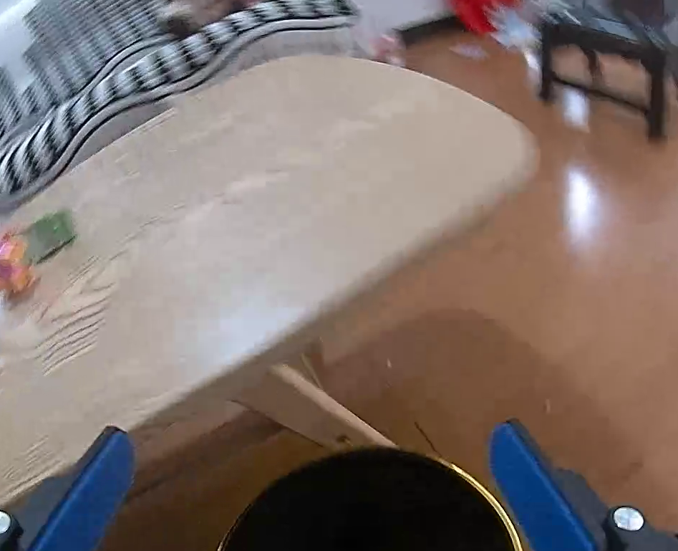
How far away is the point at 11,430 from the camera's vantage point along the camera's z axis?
0.210 m

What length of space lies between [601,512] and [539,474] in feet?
0.058

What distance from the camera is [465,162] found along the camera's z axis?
0.848ft

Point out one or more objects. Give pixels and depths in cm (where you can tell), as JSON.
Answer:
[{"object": "green card", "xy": [49, 232], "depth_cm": 36.5}, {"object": "black-and-white striped sofa", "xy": [96, 74]}, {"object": "orange-brown wooden floor", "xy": [669, 339], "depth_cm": 58.2}]

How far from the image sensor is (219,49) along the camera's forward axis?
2.972ft

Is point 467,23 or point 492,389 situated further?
point 467,23

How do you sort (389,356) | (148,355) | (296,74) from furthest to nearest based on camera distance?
(389,356) → (296,74) → (148,355)

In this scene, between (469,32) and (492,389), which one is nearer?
(492,389)

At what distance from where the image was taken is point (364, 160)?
0.960ft

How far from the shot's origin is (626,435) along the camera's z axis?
1.659 feet

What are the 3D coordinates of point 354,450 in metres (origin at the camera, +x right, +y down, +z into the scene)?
(0.013, 0.141, 0.337)

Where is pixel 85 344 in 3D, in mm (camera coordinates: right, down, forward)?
(-161, 42, 245)

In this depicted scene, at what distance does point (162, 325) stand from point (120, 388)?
0.143ft

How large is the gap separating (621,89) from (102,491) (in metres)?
1.622

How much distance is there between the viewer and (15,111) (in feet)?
3.645

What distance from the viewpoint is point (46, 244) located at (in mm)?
368

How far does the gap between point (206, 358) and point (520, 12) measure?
7.505 feet

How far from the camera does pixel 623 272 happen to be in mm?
705
